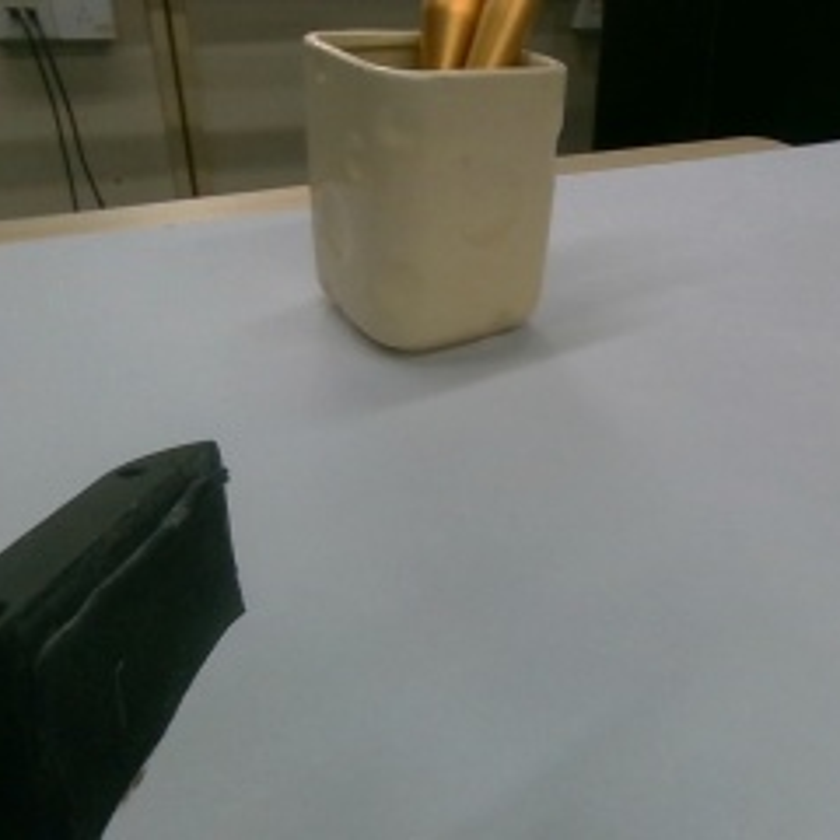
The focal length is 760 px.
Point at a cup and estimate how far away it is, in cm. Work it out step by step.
Pixel: (432, 141)
Opposite edges: (435, 71), (435, 348)
Span in pixels = 348 - 71 = 277 px
Real span ≈ 10.3 cm
Depth = focal length × real span / span in pixels = 760 × 10.3 / 277 = 28.3 cm
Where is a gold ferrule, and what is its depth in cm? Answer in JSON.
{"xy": [488, 47], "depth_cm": 29.5}
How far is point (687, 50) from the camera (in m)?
1.46
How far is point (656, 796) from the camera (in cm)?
16.5
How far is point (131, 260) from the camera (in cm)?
36.5
